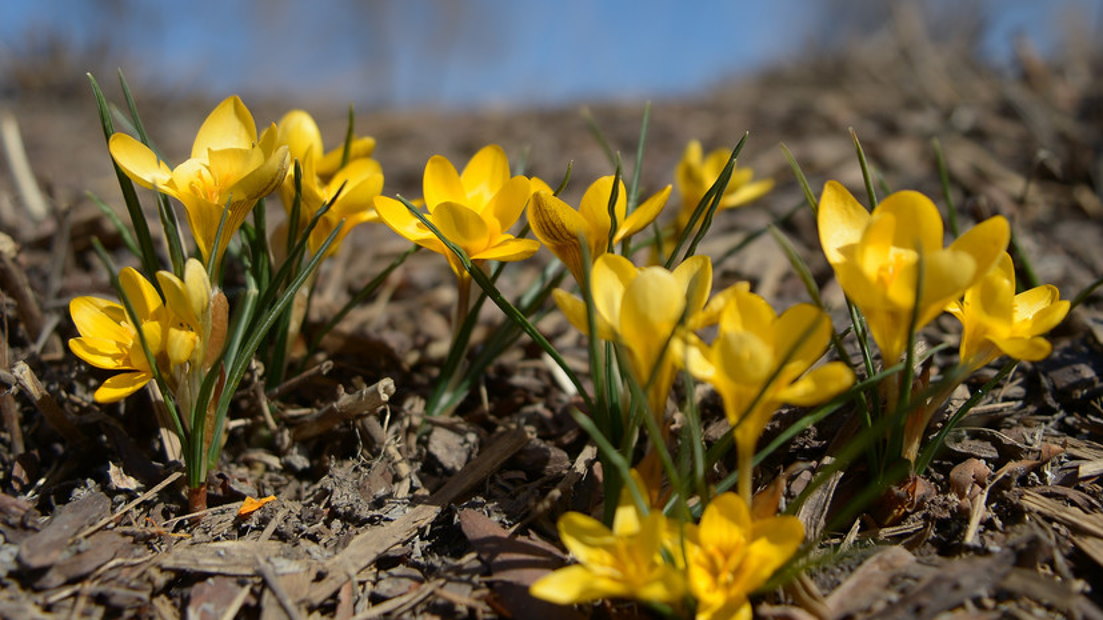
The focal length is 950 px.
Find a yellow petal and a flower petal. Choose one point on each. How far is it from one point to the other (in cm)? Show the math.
Yellow petal: pixel (650, 315), depth ≈ 23.0 cm
Flower petal: pixel (576, 587), depth ≈ 21.8 cm
Offset across the image ≈ 6.5 cm
Depth offset = 23.0 − 21.8 = 1.2 cm
Straight-line distance = √(offset across the image² + depth offset²) = √(6.5² + 1.2²) = 6.6 cm
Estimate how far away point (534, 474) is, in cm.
32.3
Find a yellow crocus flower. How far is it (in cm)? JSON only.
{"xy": [763, 367], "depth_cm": 22.1}
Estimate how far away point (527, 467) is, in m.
0.325
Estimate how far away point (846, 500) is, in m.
0.285
